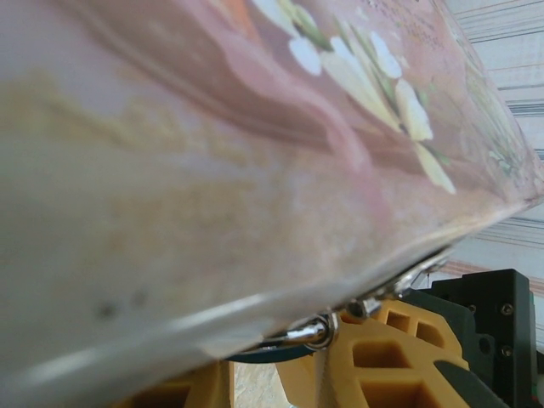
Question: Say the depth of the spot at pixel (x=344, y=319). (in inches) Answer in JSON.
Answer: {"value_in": 2.9}

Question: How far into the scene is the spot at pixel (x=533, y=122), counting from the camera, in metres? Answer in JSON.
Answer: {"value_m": 0.501}

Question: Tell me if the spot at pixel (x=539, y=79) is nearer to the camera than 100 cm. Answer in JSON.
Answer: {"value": true}

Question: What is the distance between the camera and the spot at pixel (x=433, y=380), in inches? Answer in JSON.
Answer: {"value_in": 2.2}

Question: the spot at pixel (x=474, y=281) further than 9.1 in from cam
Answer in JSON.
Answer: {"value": false}

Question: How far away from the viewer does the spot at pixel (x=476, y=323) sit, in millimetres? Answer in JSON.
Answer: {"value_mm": 130}

